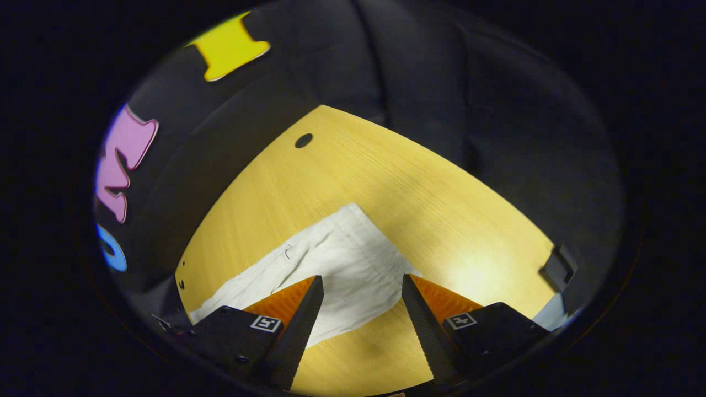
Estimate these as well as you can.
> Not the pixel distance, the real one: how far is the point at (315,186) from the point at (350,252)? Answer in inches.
That's roughly 5.8in.
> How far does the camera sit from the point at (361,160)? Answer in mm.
299mm from the camera.
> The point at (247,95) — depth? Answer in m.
It's about 0.310m away.
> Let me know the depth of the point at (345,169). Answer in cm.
It's about 29.9cm away.
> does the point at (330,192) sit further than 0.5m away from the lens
No.
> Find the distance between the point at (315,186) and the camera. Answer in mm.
About 301mm from the camera.
